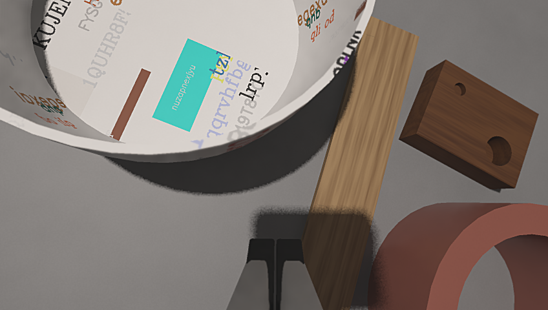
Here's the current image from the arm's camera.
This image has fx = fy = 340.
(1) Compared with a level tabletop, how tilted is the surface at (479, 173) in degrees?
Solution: 90
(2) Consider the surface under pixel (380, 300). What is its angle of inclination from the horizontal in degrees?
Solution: 90
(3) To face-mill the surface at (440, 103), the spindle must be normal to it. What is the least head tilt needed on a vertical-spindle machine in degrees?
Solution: 0
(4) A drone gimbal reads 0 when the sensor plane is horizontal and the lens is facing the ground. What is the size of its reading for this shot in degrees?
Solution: 13
